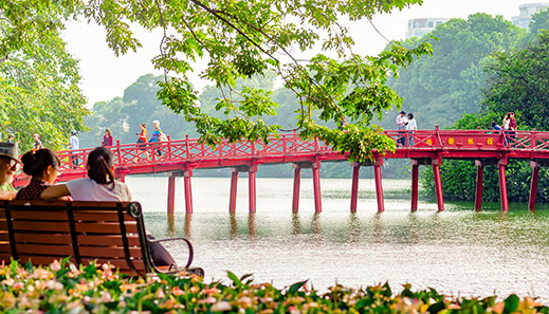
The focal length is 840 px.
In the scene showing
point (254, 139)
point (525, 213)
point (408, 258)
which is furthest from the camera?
point (525, 213)

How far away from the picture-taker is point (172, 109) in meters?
10.8

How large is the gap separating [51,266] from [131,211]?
902 mm

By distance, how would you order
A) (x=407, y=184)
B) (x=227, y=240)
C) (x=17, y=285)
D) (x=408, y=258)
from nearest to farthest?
(x=17, y=285)
(x=408, y=258)
(x=227, y=240)
(x=407, y=184)

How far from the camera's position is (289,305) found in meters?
3.81

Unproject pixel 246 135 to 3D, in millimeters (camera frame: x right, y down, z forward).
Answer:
(-351, -271, 10797)

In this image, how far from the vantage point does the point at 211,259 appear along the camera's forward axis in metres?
14.0

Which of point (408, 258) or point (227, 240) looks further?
point (227, 240)

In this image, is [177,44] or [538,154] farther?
[538,154]

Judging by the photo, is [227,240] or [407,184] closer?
[227,240]

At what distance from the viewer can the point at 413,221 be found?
2440cm

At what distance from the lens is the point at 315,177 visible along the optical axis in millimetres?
30726

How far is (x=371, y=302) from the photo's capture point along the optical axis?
3.97m

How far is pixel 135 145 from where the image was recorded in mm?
28877

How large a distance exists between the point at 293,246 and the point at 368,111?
7031 millimetres

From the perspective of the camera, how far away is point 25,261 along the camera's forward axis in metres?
6.17

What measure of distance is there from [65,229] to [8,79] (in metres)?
29.4

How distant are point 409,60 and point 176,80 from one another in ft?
10.3

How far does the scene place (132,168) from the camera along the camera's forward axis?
29096 millimetres

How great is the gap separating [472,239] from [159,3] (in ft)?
32.5

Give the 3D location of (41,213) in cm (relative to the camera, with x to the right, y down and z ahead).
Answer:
(-162, 39, 592)

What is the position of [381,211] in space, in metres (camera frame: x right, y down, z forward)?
(3.83, 1.97, 30.07)

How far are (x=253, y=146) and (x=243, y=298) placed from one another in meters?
26.4
